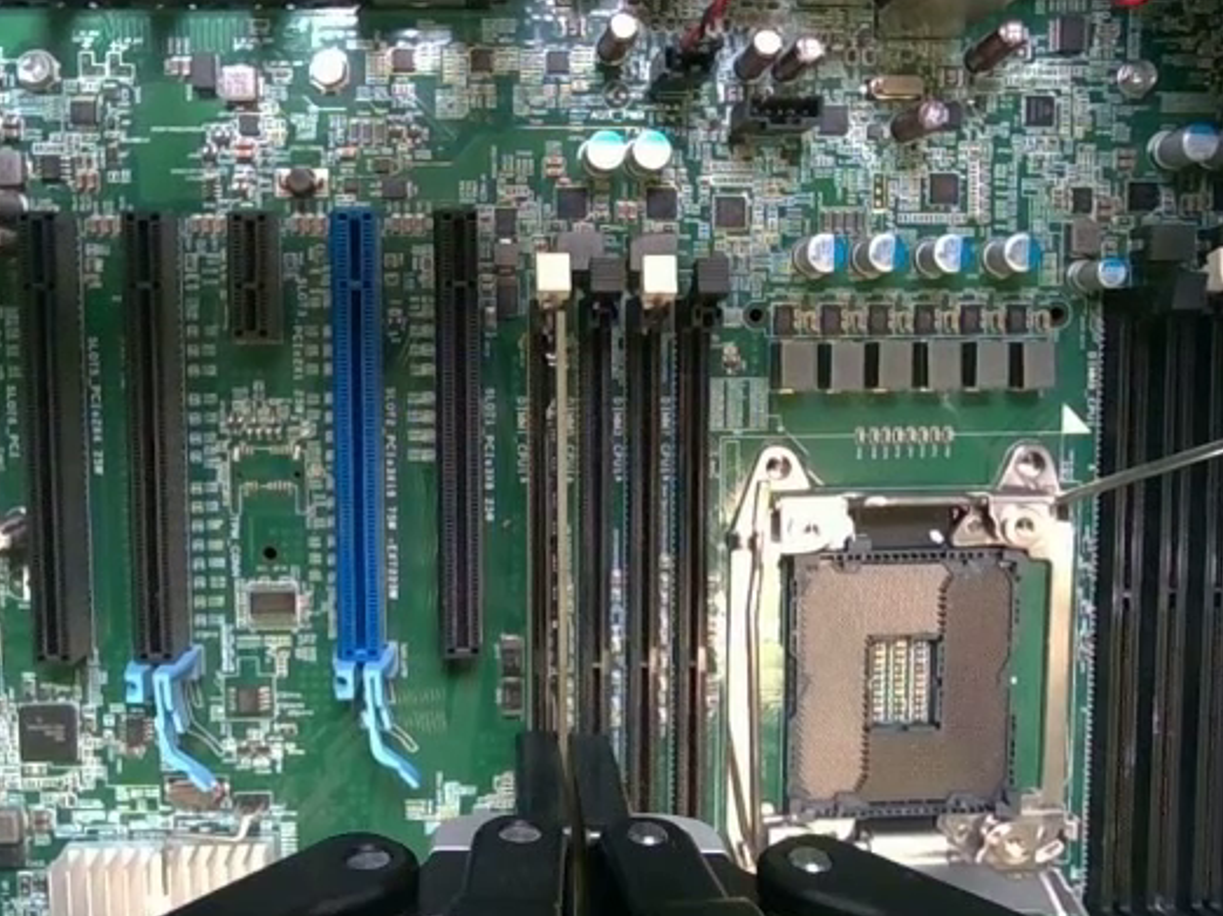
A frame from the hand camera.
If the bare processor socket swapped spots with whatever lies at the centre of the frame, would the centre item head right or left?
Right
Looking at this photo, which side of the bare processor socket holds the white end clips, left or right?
Left
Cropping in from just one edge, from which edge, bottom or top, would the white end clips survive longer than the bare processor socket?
Bottom
